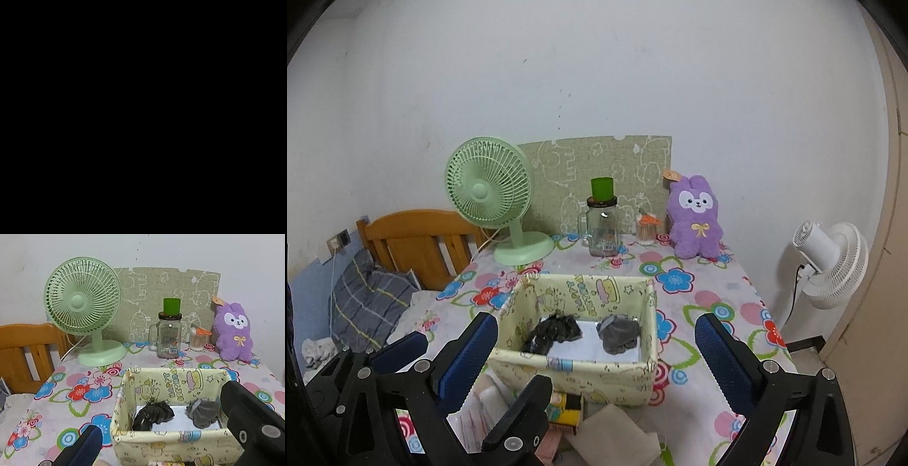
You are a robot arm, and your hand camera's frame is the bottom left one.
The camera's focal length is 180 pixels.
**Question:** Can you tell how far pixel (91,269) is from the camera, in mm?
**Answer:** 409

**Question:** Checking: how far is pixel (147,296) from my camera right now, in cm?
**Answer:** 65.0

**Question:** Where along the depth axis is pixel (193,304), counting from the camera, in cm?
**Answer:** 64.8

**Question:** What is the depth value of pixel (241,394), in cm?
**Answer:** 7.4

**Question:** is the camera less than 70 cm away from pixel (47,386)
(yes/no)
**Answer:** yes

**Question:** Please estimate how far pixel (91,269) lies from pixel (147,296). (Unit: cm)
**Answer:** 28.2

